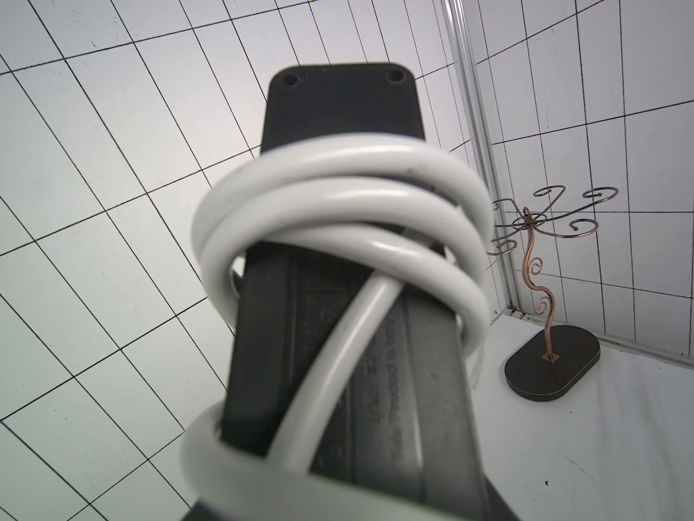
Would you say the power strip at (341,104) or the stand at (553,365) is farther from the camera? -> The stand
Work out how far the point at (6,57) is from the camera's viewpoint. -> 0.316 m
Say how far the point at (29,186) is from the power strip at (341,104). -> 0.444 m
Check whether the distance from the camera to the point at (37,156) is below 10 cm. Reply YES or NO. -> NO
